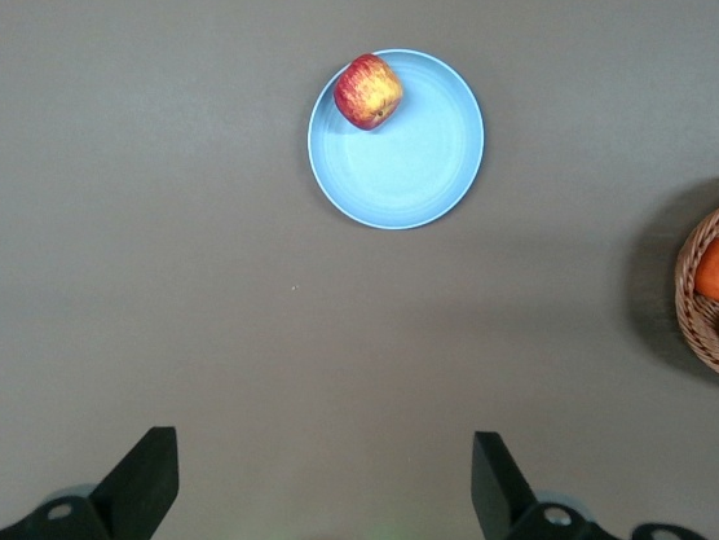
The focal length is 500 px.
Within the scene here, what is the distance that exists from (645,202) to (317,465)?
0.536 meters

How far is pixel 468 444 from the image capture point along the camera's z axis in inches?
26.27

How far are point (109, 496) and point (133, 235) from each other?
22.42 inches

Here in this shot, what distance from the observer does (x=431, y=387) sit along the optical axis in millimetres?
653

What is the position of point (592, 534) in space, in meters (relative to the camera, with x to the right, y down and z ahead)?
(0.048, 0.054, 0.102)

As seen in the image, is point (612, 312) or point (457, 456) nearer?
point (612, 312)

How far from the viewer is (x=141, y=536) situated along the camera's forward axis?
127 millimetres

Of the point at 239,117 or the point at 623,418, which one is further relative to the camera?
the point at 623,418

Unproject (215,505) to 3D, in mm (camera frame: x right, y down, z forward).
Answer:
(-204, 332, 701)

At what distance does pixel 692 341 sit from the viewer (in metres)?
0.563

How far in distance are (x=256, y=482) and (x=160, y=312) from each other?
269 millimetres

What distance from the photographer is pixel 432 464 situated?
26.58 inches

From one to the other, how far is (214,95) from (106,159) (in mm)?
157

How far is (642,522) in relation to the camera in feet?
2.231

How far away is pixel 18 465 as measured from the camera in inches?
27.59

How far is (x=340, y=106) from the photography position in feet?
1.751

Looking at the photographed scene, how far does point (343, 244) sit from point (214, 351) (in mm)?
223

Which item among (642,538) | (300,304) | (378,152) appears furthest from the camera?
(300,304)

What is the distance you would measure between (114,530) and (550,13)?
0.626m

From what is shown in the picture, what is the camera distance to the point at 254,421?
673 mm

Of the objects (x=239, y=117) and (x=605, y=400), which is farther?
(x=605, y=400)

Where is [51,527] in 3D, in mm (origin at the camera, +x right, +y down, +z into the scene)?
(-61, 51, 98)

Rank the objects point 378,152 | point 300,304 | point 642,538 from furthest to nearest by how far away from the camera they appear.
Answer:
point 300,304
point 378,152
point 642,538
